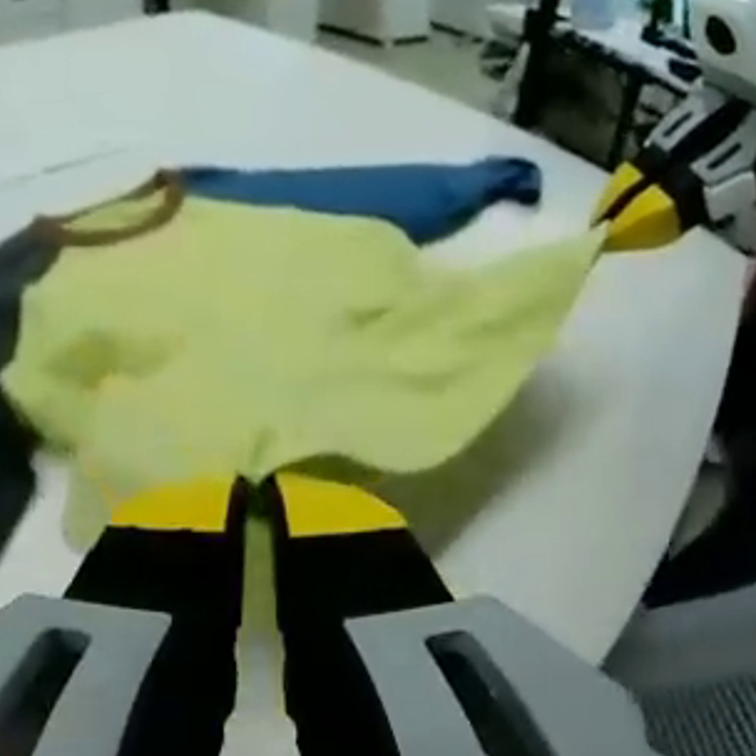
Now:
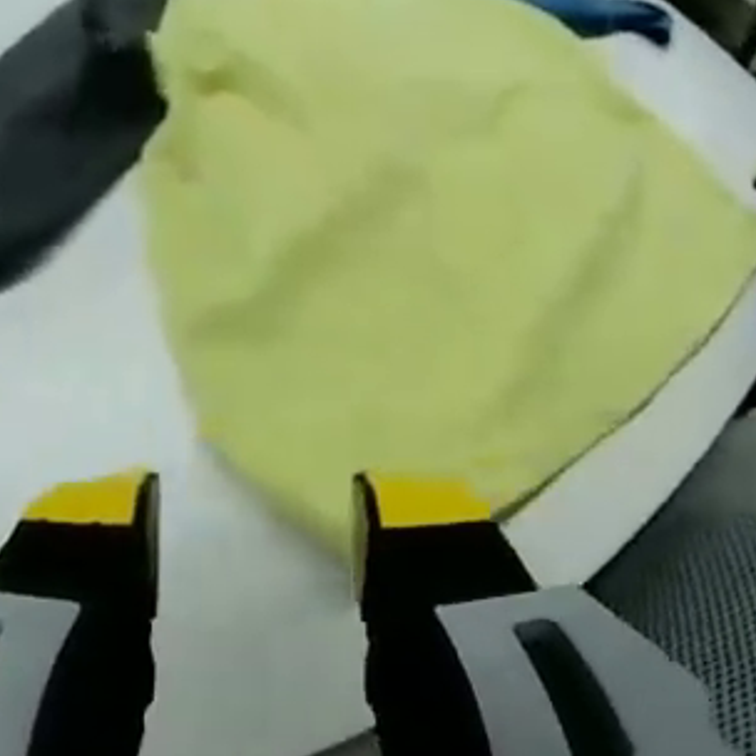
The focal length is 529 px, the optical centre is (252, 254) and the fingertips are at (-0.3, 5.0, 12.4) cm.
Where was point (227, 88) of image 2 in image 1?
[93, 396]
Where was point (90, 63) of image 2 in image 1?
out of view
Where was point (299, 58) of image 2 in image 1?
[157, 347]
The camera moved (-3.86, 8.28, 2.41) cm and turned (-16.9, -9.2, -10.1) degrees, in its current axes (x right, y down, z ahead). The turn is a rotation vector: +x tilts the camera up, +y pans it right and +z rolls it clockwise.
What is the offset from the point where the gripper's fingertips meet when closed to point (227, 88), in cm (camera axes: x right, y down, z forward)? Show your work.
In image 1: (93, 396)
Lens distortion: too large to triangulate
Estimated depth ≈ 26.6 cm
Right of the camera ≈ -1.3 cm
Down from the camera ≈ -8.7 cm
From the fingertips = (right, down, depth) - fingertips = (-1.3, -8.7, 26.6) - (-0.3, 5.0, 12.4) = (-1.0, -13.7, 14.2) cm
Between the fingers? no
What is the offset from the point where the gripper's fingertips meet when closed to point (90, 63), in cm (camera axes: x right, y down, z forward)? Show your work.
In image 1: out of view, so can't triangulate
Estimated depth ≈ 26.7 cm
Right of the camera ≈ -8.9 cm
Down from the camera ≈ -10.5 cm
From the fingertips = (right, down, depth) - fingertips = (-8.9, -10.5, 26.7) - (-0.3, 5.0, 12.4) = (-8.6, -15.5, 14.3) cm
Between the fingers? no
